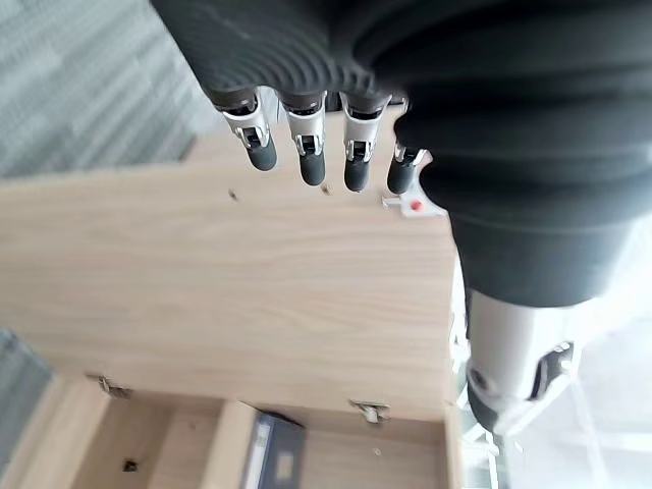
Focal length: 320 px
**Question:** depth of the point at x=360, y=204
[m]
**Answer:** 0.290

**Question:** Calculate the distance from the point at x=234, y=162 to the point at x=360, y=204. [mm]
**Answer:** 120

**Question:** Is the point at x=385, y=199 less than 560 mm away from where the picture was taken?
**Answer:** Yes.

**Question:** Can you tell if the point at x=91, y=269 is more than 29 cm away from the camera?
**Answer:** Yes.

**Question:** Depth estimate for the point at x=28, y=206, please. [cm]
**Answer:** 36.4

